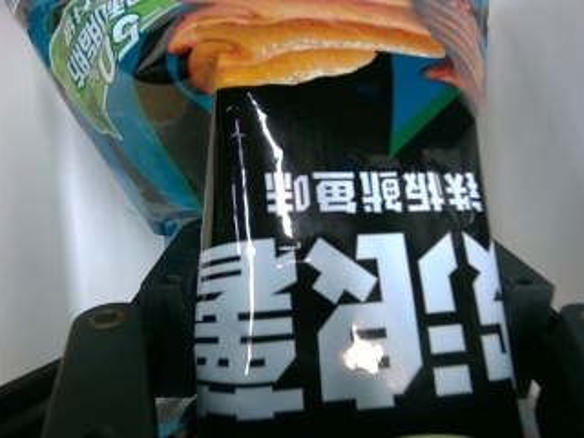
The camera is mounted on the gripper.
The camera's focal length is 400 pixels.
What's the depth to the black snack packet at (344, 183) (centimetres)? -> Roughly 6.2 centimetres from the viewpoint.
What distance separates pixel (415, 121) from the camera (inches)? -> Somewhere near 2.6 inches.
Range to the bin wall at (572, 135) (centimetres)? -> 13.8 centimetres from the camera.
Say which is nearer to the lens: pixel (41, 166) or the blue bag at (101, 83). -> The blue bag at (101, 83), it seems.
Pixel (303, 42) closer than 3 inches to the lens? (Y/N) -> Y
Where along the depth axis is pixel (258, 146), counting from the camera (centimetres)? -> 6.0 centimetres, roughly.
